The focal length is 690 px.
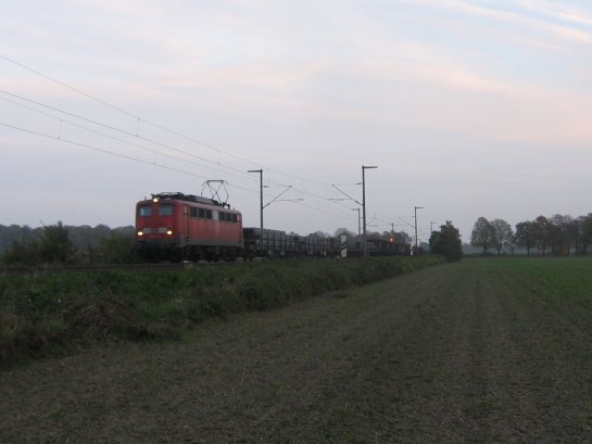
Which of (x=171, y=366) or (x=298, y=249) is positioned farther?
(x=298, y=249)

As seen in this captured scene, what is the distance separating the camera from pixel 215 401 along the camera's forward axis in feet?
32.9

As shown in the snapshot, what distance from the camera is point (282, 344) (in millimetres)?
15724

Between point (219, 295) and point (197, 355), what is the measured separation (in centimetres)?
676

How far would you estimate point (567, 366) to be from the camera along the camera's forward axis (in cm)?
1293

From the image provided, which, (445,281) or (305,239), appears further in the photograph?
(305,239)

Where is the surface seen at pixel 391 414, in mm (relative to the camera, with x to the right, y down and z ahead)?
(1276, 2557, 9350)

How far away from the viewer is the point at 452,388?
434 inches

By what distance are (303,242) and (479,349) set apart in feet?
147

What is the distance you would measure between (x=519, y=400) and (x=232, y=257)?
32528mm

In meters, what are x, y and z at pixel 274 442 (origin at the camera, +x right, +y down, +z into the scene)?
(-0.24, 2.48, 7.97)

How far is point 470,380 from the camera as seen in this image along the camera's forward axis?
11.7 meters

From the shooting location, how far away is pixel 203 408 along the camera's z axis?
31.3 feet

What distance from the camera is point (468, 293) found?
114ft

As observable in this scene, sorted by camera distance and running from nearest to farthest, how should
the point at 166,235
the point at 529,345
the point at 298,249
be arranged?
the point at 529,345
the point at 166,235
the point at 298,249

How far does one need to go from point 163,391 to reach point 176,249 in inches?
878

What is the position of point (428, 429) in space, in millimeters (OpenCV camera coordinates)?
(1617, 2524, 8545)

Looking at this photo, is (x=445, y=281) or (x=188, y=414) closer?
(x=188, y=414)

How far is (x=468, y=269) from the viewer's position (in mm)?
76068

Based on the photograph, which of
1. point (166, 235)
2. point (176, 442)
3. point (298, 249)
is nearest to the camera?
point (176, 442)

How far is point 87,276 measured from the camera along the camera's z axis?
17.8m

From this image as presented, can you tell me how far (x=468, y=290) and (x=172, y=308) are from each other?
23.0 m

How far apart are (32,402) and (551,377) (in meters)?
8.24
